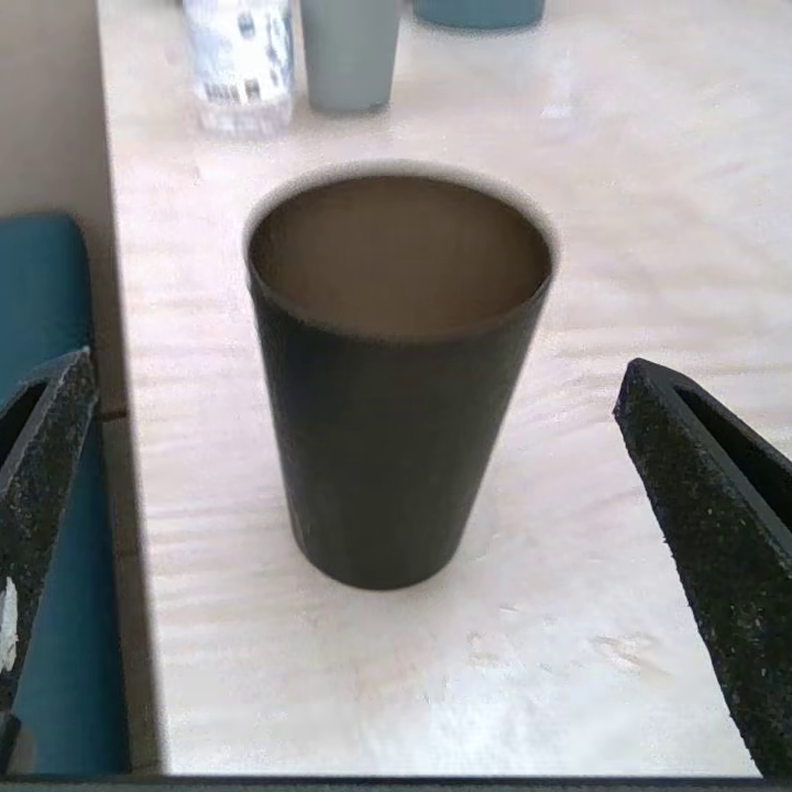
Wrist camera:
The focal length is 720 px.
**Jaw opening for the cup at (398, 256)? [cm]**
6.6 cm

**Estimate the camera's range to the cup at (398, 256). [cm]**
21.3 cm

